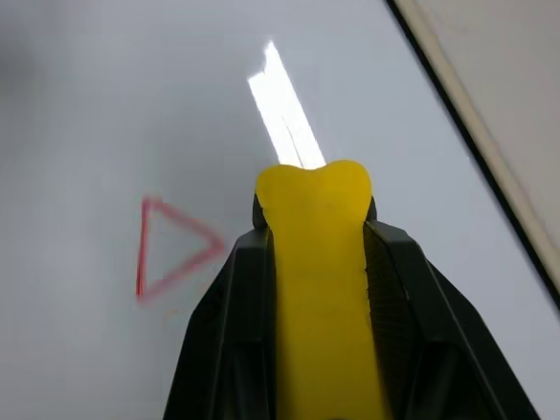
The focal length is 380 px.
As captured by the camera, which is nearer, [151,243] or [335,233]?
[335,233]

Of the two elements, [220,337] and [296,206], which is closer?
[220,337]

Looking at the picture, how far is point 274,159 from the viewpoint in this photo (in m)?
0.15

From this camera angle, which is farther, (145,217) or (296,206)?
(145,217)

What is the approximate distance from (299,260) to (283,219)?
0.036ft

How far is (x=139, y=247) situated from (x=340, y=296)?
0.09 m

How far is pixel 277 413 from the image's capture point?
0.242ft

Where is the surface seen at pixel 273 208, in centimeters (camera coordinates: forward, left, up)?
(9.4, 0.2, 0.1)

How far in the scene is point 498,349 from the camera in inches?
2.45

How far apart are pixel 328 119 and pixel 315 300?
0.09m

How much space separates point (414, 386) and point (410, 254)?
0.02m

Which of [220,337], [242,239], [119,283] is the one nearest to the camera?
[220,337]

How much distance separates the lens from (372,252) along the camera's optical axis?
0.272ft

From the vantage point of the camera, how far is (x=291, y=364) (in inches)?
3.08

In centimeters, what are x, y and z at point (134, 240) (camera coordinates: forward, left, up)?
(14.4, 5.5, -1.2)

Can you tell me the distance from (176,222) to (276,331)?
3.05 inches

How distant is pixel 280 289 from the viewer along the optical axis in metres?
0.08

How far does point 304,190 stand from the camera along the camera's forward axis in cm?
9.6

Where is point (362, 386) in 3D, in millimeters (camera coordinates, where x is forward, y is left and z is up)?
(75, -16, -35)

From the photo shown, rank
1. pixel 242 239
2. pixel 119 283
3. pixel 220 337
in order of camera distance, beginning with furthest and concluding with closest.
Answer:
pixel 119 283
pixel 242 239
pixel 220 337

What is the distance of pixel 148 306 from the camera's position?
0.14m

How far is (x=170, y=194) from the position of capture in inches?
5.75
